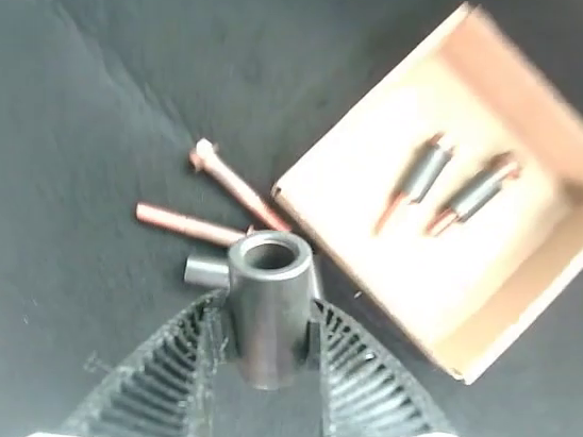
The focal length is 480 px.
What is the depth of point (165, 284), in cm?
29.6
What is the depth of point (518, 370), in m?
0.313
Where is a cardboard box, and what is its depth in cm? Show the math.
Location: (387, 276)
Edge pixels: (366, 94), (561, 290)
Apparent span = sqrt((561 - 366)^2 + (290 - 94)^2) = 276 px
Physical span: about 15.7 cm
Distance = focal length * physical span / apparent span = 480 * 15.7 / 276 = 27.3 cm
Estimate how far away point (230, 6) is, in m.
0.314
